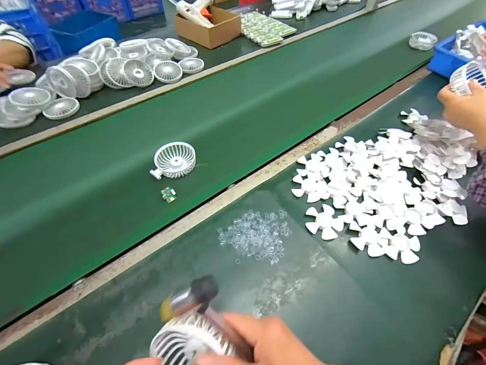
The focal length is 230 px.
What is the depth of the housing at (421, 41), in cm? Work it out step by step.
Edge pixels: (408, 40), (438, 40)
Real span ≈ 11.5 cm
Span in pixels = 438 - 408 = 30 px
Distance = focal length × real span / span in pixels = 230 × 11.5 / 30 = 88.2 cm
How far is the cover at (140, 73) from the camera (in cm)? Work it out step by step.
Edge pixels: (123, 73), (153, 73)
Real span ≈ 9.1 cm
Span in pixels = 153 - 123 = 30 px
Distance = focal length × real span / span in pixels = 230 × 9.1 / 30 = 69.8 cm
